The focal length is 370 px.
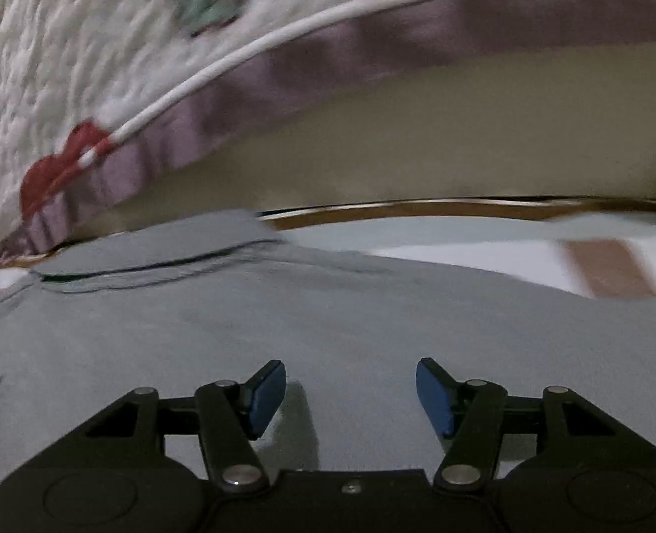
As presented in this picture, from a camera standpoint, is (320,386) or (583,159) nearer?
(320,386)

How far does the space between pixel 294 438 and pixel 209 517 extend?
0.083 meters

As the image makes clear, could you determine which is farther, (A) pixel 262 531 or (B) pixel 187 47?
(B) pixel 187 47

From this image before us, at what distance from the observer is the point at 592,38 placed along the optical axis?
0.148 meters

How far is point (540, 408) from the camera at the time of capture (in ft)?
0.247

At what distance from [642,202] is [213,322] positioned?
287 millimetres

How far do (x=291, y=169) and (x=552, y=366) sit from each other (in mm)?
194

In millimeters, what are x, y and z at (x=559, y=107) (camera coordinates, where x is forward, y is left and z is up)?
(188, -142, 101)

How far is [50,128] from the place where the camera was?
228 mm

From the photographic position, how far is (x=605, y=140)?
193 mm

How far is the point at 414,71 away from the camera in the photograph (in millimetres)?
190

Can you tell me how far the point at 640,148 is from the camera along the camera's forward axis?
0.621 feet

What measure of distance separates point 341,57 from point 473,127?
90mm

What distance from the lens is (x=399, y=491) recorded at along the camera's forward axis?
5.2 cm

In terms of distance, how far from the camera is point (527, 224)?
19.8cm

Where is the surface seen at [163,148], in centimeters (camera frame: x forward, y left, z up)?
(23.8, 11.6, 8.3)
